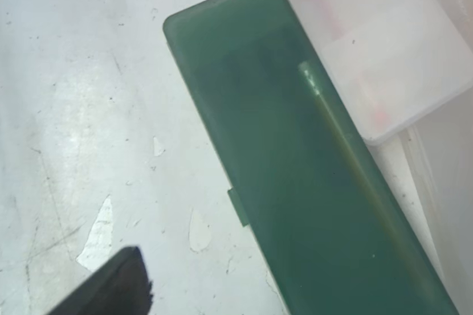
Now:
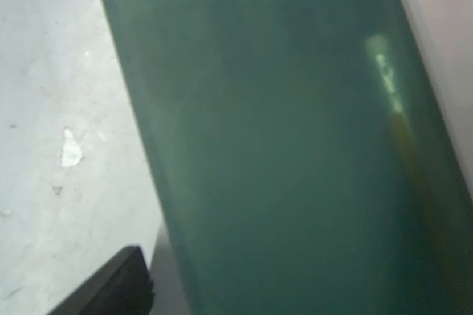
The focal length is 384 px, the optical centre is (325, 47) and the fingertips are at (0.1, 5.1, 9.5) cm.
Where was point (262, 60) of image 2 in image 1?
[250, 85]
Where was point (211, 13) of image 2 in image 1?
[222, 67]
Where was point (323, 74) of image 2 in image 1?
[278, 86]
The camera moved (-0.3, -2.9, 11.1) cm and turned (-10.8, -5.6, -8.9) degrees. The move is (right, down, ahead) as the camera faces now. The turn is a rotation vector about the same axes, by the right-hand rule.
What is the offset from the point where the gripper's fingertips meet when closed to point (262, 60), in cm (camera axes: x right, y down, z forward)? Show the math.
In image 1: (250, 85)
Lens distortion: small, but non-square pixels can throw off triangulation
Depth ~ 10.7 cm
Right of the camera = (x - centre x) * depth / focal length = (262 - 325) * 10.7 / 384 = -1.8 cm
Down from the camera = (y - centre y) * depth / focal length = (60 - 47) * 10.7 / 384 = 0.4 cm
Offset = (right, down, depth) - fingertips = (-1.8, 0.4, 10.7) - (0.1, 5.1, 9.5) = (-1.9, -4.7, 1.2) cm
Between the fingers? no
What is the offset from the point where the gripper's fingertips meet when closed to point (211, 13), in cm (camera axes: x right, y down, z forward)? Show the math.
In image 1: (222, 67)
Lens distortion: small
With the camera's turn undone = (222, 67) rotated by (10.8, 5.6, 8.9) degrees = (264, -18)
Disparity in x = 264 - 211 = 53 px
Pixels from centre = 264 - 325 = -61 px
Depth = (focal length * move right - pixels from centre * move ahead) / disparity = (384 * (-0.3) - (-61) * 11.1) / 53 = (-115.2 - (-677.1)) / 53 = 561.9 / 53 = 10.6 cm
Right of the camera = (x - centre x) * depth / focal length = (211 - 325) * 10.6 / 384 = -3.1 cm
Down from the camera = (y - centre y) * depth / focal length = (13 - 47) * 10.6 / 384 = -0.9 cm
Offset = (right, down, depth) - fingertips = (-3.1, -0.9, 10.6) - (0.1, 5.1, 9.5) = (-3.2, -6.0, 1.1) cm
Between the fingers? no
